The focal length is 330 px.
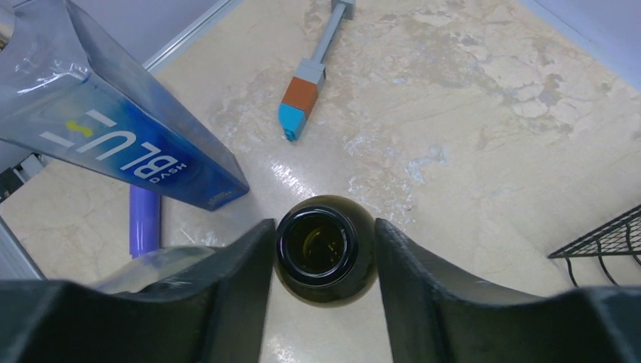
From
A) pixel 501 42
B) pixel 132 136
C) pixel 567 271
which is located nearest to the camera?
pixel 132 136

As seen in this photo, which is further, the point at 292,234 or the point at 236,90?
the point at 236,90

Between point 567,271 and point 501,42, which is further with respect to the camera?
point 501,42

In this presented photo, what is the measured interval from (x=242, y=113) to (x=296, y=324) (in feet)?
0.898

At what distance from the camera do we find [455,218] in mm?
397

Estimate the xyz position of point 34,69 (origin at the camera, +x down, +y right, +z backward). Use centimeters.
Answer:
(-5.0, -12.5, -13.9)

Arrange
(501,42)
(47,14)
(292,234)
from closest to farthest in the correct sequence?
(292,234), (47,14), (501,42)

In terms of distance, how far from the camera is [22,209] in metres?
0.422

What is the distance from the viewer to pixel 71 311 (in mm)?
33

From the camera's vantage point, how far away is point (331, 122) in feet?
1.409

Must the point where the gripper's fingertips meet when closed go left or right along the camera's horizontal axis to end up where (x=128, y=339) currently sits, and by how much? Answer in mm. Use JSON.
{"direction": "left", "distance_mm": 23}

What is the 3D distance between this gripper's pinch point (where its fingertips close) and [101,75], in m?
0.133

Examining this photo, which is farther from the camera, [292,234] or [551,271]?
[551,271]

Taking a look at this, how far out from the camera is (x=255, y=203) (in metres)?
0.411

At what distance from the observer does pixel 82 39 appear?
15.3cm

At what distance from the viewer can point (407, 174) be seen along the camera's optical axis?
1.346 feet

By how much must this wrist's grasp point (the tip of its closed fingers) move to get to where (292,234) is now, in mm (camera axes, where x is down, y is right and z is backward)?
(-9, -10, 33)

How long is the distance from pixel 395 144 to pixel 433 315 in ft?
1.190

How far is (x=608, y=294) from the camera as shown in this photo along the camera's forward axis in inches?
1.31

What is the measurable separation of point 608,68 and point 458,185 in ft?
0.860

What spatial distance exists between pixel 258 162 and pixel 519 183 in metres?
0.327

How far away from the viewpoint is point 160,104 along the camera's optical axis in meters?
0.222

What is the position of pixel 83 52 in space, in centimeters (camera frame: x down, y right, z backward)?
(-6.2, -11.3, -15.0)

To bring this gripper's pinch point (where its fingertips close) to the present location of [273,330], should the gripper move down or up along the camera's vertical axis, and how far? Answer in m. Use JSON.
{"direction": "down", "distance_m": 0.142}

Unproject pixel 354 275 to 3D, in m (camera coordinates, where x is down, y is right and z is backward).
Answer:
(0.032, 0.010, -0.117)

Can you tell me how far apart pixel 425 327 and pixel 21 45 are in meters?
0.186

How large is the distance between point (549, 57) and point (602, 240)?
0.244 meters
